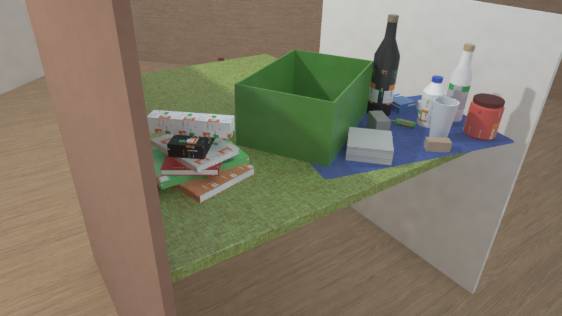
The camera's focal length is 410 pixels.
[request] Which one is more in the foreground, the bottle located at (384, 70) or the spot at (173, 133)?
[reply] the spot at (173, 133)
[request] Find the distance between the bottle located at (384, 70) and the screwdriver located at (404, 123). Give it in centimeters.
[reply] 16.7 cm
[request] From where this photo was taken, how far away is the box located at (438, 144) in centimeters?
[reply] 107.2 cm
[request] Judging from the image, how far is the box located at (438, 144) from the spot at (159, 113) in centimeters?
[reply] 71.1 cm
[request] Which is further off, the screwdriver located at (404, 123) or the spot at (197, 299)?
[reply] the spot at (197, 299)
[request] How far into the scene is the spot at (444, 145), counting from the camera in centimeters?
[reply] 107.2 cm
